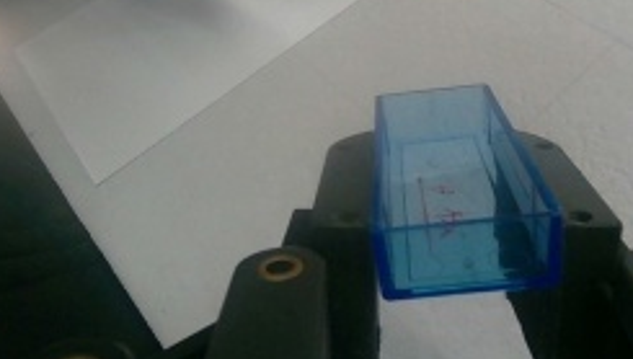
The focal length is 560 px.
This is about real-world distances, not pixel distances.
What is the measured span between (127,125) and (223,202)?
0.063 meters

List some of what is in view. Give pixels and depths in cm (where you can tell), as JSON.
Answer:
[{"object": "paper", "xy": [192, 19], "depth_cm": 27.3}, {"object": "clear blue cap", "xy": [463, 192]}]

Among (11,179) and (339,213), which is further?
(11,179)

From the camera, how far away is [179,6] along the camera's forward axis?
0.280m

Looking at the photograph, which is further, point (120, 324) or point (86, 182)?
point (86, 182)

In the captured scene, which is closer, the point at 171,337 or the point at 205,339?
the point at 205,339

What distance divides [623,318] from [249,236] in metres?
0.155

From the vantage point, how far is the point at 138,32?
0.909 ft

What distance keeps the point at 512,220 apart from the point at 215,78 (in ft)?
0.642

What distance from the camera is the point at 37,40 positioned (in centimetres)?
29.3

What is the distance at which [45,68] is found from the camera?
28.0cm

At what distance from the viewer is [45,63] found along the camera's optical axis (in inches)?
11.12

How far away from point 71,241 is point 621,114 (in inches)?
8.34

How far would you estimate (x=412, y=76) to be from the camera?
0.224 meters

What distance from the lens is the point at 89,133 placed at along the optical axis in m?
0.253

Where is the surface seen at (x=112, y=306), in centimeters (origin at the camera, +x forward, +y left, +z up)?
(21.3, 7.2, -4.5)

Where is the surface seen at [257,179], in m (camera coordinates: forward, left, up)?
(0.219, 0.022, 0.000)

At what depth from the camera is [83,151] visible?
24.9 cm
